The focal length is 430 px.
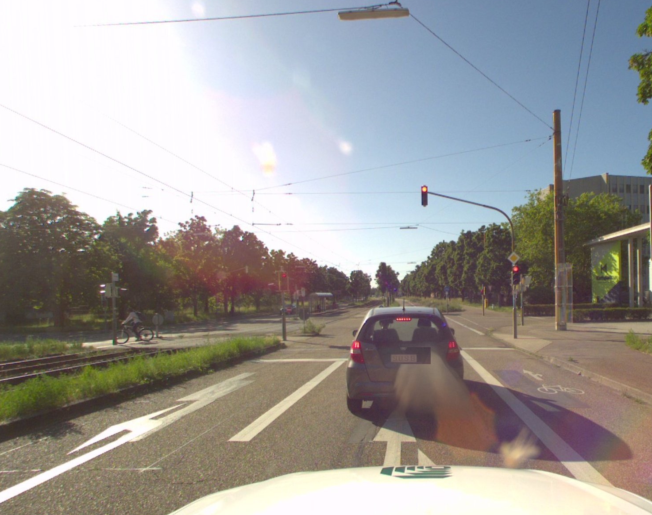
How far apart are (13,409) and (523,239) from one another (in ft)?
216

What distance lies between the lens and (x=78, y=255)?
142ft

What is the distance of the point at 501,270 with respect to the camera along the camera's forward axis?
4921 cm

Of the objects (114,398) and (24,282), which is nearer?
(114,398)

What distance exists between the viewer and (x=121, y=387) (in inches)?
323

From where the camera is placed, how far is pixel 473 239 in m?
64.7

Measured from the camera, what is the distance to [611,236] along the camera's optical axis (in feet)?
136

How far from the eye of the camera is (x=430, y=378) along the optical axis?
18.0 feet

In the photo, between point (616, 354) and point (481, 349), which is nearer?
point (616, 354)

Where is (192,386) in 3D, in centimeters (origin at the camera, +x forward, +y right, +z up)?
(900, -255, -255)

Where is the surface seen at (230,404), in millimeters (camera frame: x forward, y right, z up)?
(7039, -1441, -2321)

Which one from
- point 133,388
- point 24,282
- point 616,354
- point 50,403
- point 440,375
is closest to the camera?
point 440,375

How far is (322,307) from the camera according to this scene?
71.1 meters

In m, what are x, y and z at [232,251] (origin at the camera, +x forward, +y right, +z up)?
(74.32, -14.16, 0.58)

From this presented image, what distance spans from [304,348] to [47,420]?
9781 mm

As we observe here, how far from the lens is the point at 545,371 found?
8794mm

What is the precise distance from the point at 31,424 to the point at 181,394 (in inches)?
87.4

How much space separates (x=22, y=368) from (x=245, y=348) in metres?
6.57

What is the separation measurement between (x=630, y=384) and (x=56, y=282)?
44791mm

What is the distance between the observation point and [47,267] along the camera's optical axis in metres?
40.9

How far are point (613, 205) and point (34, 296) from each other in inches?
2399

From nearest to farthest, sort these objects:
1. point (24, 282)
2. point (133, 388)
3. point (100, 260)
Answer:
point (133, 388), point (24, 282), point (100, 260)
